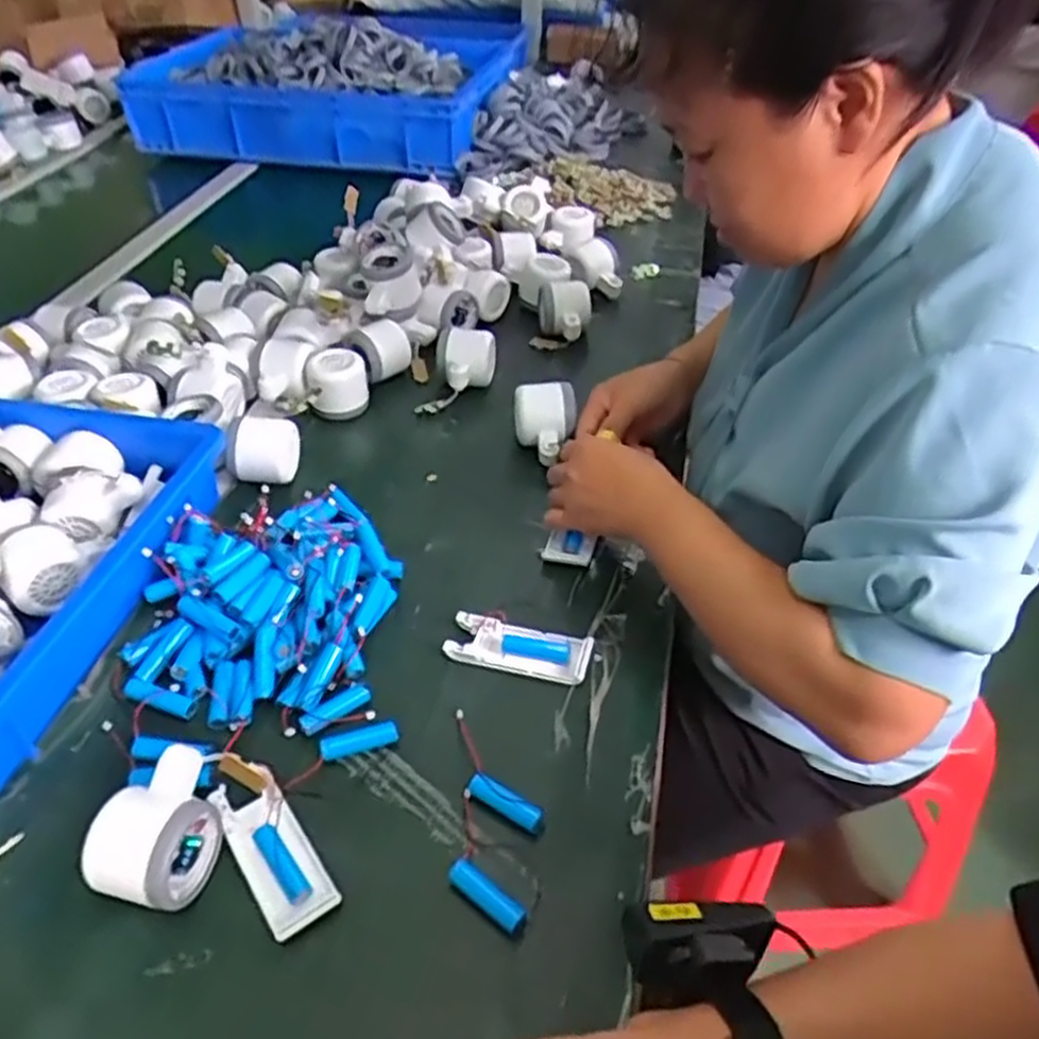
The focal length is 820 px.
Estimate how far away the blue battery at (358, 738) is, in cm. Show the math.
Edge pixels: (319, 752), (398, 729)
Real span ~ 5.5 cm
Span in the image = sqrt((398 - 319)**2 + (752 - 729)**2) = 82 px
Depth = focal length * real span / span in the image = 820 * 5.5 / 82 = 55.0 cm
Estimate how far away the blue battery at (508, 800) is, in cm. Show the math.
Edge pixels: (468, 781), (542, 826)
Real span ~ 5.4 cm
Span in the image = sqrt((542 - 468)**2 + (826 - 781)**2) = 87 px
Depth = focal length * real span / span in the image = 820 * 5.4 / 87 = 50.9 cm
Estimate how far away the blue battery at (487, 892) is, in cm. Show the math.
Edge pixels: (451, 866), (523, 928)
Real span ~ 5.4 cm
Span in the image = sqrt((523 - 451)**2 + (928 - 866)**2) = 95 px
Depth = focal length * real span / span in the image = 820 * 5.4 / 95 = 46.6 cm
